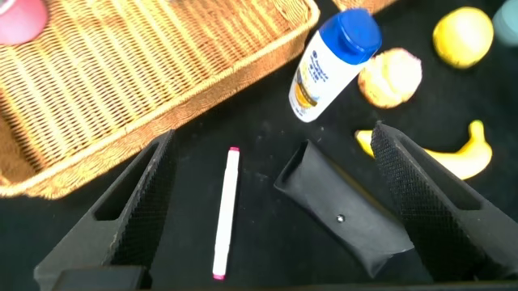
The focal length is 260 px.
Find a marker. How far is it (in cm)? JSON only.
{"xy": [222, 246], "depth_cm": 30.1}
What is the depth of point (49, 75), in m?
0.333
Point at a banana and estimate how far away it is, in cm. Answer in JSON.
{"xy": [466, 162], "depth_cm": 32.9}
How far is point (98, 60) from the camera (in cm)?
34.4
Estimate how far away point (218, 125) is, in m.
0.346
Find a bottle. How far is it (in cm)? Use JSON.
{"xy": [344, 44], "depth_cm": 20.9}
